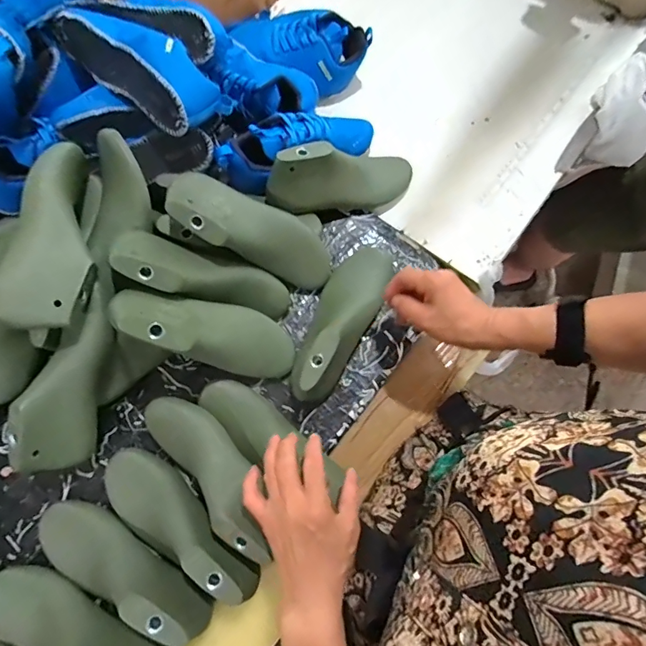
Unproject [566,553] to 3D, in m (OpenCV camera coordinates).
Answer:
(0.105, 0.099, 0.191)

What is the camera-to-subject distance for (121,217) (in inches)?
19.23

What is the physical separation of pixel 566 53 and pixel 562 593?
32.69 inches

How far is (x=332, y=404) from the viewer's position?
538 mm

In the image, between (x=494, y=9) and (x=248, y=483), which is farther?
(x=494, y=9)

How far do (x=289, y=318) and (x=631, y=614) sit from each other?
452mm

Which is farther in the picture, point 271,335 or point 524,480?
point 271,335

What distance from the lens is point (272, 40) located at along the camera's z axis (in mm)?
635

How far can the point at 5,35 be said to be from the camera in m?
0.471

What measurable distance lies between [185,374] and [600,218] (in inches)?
35.51

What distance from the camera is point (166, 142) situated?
543 mm

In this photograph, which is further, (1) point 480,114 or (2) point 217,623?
(1) point 480,114

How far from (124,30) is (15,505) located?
21.87 inches

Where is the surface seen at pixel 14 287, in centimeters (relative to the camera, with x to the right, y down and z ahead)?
(-29.9, -3.4, 42.8)

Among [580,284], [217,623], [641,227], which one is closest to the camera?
[217,623]

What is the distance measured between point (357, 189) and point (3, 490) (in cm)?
57.0

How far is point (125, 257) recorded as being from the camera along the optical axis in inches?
17.01

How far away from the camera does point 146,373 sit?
54.7cm

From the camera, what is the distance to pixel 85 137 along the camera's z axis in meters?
0.534

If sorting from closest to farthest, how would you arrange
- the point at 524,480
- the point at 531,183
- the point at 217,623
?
the point at 524,480 → the point at 217,623 → the point at 531,183

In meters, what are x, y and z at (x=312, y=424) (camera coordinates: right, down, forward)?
(-0.012, 0.122, 0.530)

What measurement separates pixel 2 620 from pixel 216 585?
24.8cm

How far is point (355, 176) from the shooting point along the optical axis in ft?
1.930
